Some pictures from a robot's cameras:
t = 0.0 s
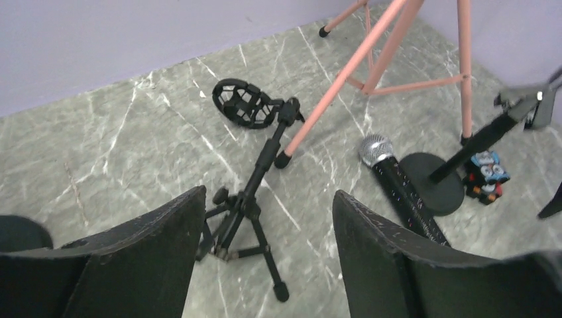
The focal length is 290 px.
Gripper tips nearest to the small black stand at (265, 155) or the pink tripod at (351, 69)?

The small black stand.

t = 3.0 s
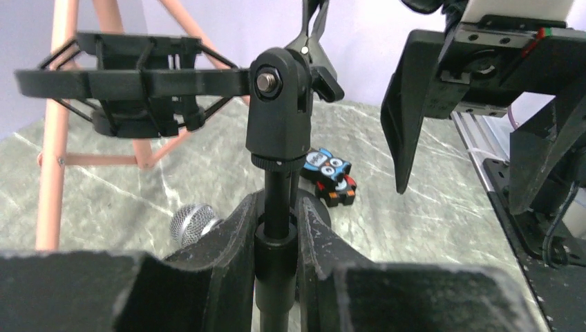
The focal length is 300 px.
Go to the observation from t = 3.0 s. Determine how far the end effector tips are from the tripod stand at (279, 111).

Roughly 6.5 cm.

